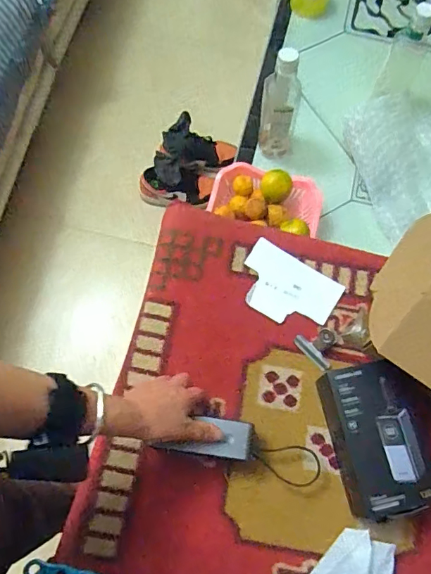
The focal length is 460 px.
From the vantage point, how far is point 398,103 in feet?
3.54

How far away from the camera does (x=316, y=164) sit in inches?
42.81

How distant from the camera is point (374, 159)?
1.06 metres

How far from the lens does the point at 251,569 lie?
22.21 inches

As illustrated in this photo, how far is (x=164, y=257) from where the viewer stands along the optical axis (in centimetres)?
72.8

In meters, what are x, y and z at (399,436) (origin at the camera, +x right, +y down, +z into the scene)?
(0.228, 0.185, 0.547)

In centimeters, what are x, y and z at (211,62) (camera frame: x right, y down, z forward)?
(-1.0, -84.5, 184.7)

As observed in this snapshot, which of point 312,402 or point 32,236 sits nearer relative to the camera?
point 312,402

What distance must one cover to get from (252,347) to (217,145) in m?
1.08

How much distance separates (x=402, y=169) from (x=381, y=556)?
0.82 m

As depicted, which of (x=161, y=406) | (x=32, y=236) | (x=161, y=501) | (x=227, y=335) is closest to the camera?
(x=161, y=406)

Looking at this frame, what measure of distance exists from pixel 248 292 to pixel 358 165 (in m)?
0.54

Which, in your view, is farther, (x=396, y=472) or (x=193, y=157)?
(x=193, y=157)

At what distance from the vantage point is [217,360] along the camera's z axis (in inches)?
26.22

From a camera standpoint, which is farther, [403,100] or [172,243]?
[403,100]

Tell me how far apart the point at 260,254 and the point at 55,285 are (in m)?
1.02

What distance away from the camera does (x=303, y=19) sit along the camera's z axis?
1336mm

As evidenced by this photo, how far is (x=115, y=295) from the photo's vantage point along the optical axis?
1.58m

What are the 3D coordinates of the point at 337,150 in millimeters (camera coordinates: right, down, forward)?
(281, -311, 1076)

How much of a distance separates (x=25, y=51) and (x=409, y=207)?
1.10m

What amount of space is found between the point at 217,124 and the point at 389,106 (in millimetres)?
660

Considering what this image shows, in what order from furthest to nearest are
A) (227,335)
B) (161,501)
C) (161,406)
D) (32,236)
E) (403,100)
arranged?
(32,236) → (403,100) → (227,335) → (161,501) → (161,406)

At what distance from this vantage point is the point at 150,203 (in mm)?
1576
